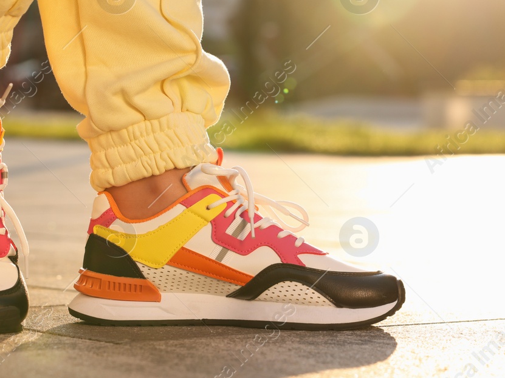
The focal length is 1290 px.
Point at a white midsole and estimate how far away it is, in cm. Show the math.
Pixel: (221, 309)
Opposite edges: (69, 306), (390, 309)
Size in the image = sqrt((390 - 69)**2 + (309 - 306)**2) = 321 px
True size ~ 27.0 cm
Distance = focal length * true size / size in the image = 1290 * 27.0 / 321 = 108.5 cm
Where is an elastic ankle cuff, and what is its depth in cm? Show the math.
Pixel: (149, 150)
Opposite edges: (90, 166), (207, 134)
Size in the image = sqrt((207 - 90)**2 + (166 - 134)**2) = 121 px
True size ~ 10.4 cm
Distance = focal length * true size / size in the image = 1290 * 10.4 / 121 = 110.9 cm
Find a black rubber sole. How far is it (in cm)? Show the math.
Pixel: (247, 323)
Opposite edges: (75, 317), (401, 305)
Size in the image = sqrt((401 - 75)**2 + (317 - 305)**2) = 326 px
True size ~ 27.4 cm
Distance = focal length * true size / size in the image = 1290 * 27.4 / 326 = 108.4 cm
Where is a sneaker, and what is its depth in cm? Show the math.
Pixel: (221, 263)
Opposite edges: (87, 252), (401, 284)
Size in the image = sqrt((401 - 87)**2 + (284 - 252)**2) = 316 px
True size ~ 26.9 cm
Distance = focal length * true size / size in the image = 1290 * 26.9 / 316 = 109.8 cm
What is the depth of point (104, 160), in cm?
110.1
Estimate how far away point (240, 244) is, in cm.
109.9
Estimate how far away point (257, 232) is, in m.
1.107
